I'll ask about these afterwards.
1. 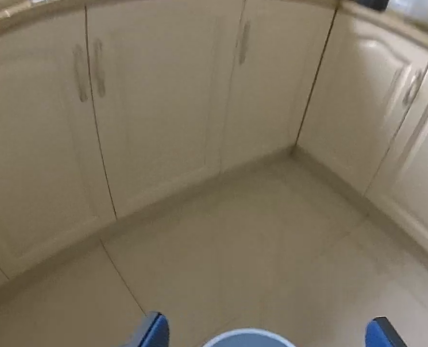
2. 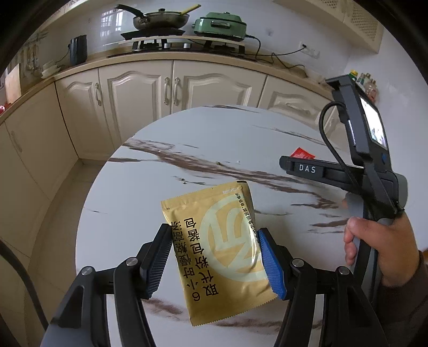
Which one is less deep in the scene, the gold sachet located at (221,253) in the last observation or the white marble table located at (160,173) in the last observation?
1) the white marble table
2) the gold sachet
2)
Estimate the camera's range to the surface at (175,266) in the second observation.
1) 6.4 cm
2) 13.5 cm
2)
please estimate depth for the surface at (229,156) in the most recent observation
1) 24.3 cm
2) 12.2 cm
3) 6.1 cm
1)
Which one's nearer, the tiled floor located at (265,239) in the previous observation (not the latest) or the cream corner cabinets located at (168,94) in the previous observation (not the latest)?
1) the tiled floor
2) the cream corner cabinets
2)
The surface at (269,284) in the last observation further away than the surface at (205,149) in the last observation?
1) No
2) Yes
1)
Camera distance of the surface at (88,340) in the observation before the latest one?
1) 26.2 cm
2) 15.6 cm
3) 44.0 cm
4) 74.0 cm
4)
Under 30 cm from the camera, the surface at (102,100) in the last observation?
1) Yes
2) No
2)
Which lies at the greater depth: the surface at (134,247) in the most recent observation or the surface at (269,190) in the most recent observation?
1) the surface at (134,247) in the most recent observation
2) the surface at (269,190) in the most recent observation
2)
